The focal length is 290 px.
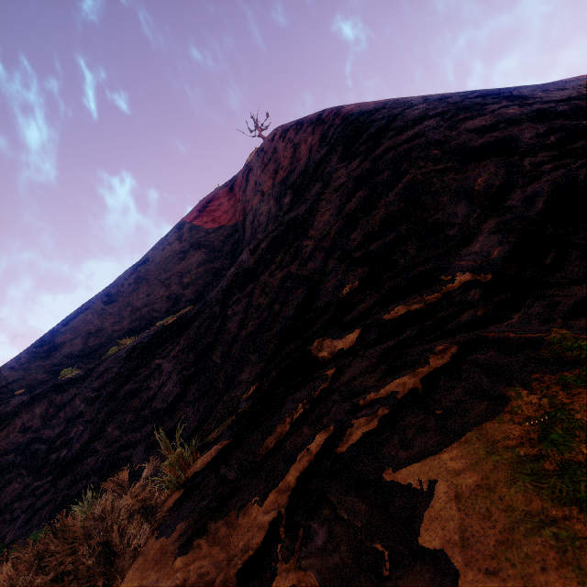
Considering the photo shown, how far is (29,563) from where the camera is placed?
2197 millimetres

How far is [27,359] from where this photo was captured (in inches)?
481

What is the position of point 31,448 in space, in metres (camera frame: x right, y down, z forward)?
(-6.90, 4.07, 7.73)

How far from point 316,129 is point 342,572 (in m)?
10.2

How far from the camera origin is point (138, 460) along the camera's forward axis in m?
4.82

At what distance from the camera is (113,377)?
8148mm

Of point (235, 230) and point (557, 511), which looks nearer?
point (557, 511)

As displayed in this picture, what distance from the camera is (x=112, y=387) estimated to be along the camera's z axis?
305 inches

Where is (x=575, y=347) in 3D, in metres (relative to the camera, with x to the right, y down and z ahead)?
(1.22, 0.23, 1.27)

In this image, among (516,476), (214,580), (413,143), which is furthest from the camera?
(413,143)

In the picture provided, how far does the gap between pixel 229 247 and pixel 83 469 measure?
8.93 meters

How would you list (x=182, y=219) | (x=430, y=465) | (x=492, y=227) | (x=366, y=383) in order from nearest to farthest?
(x=430, y=465) < (x=366, y=383) < (x=492, y=227) < (x=182, y=219)

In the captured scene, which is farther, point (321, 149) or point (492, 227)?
point (321, 149)

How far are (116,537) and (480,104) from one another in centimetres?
686

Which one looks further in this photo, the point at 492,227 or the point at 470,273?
the point at 492,227

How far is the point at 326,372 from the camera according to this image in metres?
2.49

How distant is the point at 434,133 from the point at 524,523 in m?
4.99

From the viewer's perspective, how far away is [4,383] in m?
11.2

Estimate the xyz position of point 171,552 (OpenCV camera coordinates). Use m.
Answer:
(-0.74, 1.57, 1.78)

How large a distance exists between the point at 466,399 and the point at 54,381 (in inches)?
503

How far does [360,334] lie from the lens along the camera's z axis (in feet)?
8.63

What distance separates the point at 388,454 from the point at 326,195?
494 centimetres

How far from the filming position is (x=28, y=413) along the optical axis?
29.0 feet
